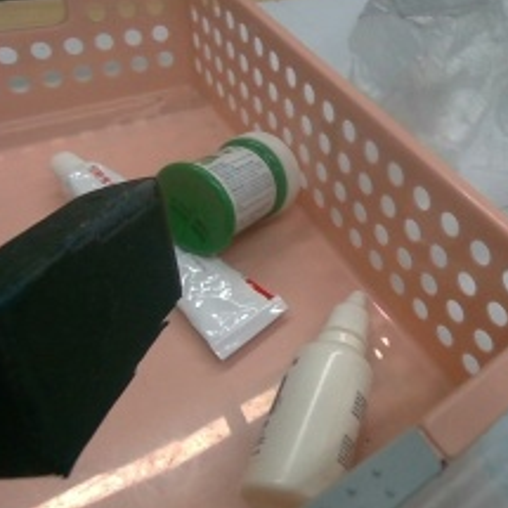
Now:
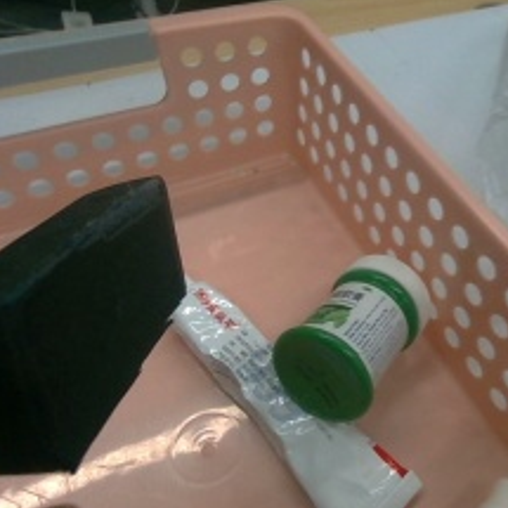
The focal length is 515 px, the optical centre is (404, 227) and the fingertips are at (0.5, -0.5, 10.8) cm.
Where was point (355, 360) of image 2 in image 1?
[220, 190]
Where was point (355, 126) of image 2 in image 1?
[244, 41]
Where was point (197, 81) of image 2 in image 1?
[94, 5]
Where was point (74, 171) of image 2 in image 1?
out of view
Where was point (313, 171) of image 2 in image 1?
[210, 95]
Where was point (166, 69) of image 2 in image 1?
out of view
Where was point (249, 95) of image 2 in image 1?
[146, 24]
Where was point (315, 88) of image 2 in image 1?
[203, 12]
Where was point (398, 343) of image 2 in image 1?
[264, 191]
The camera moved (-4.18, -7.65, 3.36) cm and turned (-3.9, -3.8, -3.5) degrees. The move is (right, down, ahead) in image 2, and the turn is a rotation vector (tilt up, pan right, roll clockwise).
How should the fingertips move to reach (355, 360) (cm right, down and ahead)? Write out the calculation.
Match in image 1: (220, 190)
Lens distortion: small
Corrected for the turn = (220, 190) rotated by (3.9, 3.8, 3.5) degrees = (260, 146)
Shift in y = 146 - 360 = -214 px
Pixels from centre = 146 - 227 = -81 px
Depth = (focal length * move down - pixels from centre * move ahead) / shift = (515 * (-7.65) - (-81) * 3.36) / (-214) = (-3939.75 - (-272.16)) / (-214) = -3667.59 / (-214) = 17.1 cm
Right of the camera = (x - centre x) * depth / focal length = (355 - 404) * 17.1 / 515 = -1.6 cm
Down from the camera = (y - centre y) * depth / focal length = (360 - 227) * 17.1 / 515 = 4.4 cm
From the fingertips = (right, down, depth) - fingertips = (-1.6, 4.4, 17.1) - (0.5, -0.5, 10.8) = (-2.1, 4.9, 6.3) cm
Is that point where the fingertips would close? no
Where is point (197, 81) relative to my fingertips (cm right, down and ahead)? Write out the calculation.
Match in image 1: (94, 5)
Lens distortion: small
Corrected for the turn = (94, 5) rotated by (3.9, 3.8, 3.5) degrees = (144, -47)
Shift in y = -47 - 81 = -128 px
Pixels from centre = -47 - 227 = -274 px
Depth = (focal length * move down - pixels from centre * move ahead) / shift = (515 * (-7.65) - (-274) * 3.36) / (-128) = (-3939.75 - (-920.64)) / (-128) = -3019.11 / (-128) = 23.6 cm
Right of the camera ≈ -9.6 cm
Down from the camera ≈ -6.8 cm
From the fingertips = (right, down, depth) - fingertips = (-9.6, -6.8, 23.6) - (0.5, -0.5, 10.8) = (-10.1, -6.3, 12.8) cm
Is that point where the fingertips would close? no
